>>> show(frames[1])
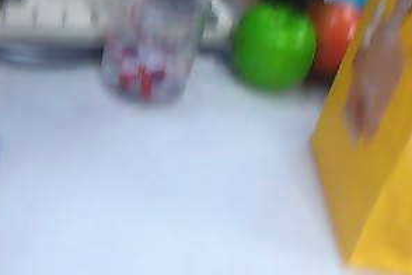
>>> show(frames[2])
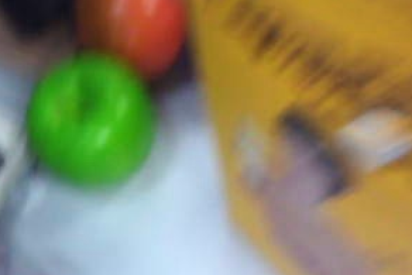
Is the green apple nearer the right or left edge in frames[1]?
Right
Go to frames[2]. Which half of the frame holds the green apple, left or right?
Left
